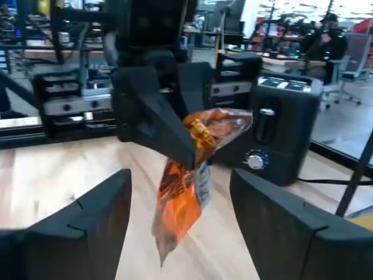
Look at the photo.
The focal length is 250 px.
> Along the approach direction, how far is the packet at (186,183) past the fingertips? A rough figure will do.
4 cm
